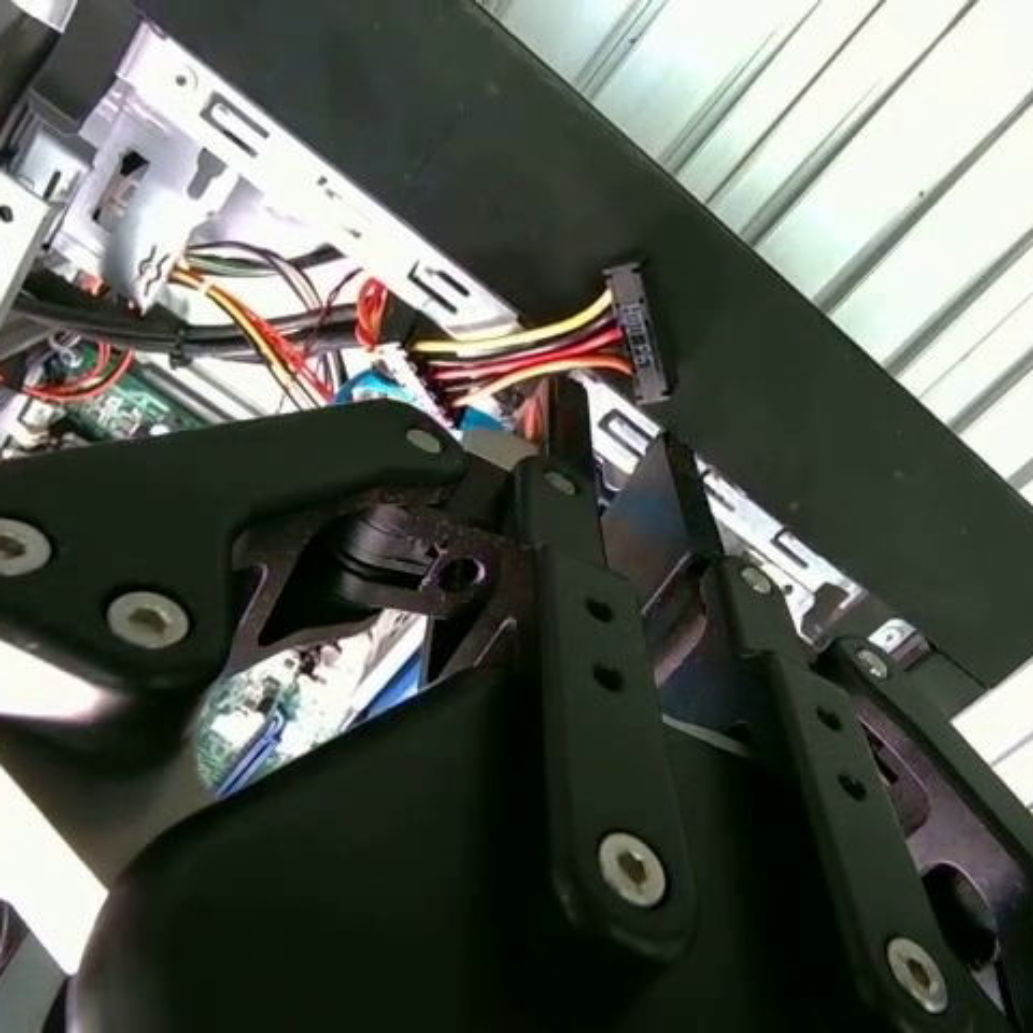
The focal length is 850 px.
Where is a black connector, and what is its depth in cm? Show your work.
Pixel: (625, 278)
Endpoints: (621, 267), (655, 401)
Span in the image = √((655 - 621)² + (401 - 267)²) = 138 px
Physical span ≈ 2.3 cm
Distance from the camera = focal length × physical span / span in the image = 850 × 2.3 / 138 = 14.2 cm
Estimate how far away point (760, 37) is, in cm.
28.9
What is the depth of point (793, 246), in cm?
32.1
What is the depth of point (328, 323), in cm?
27.3
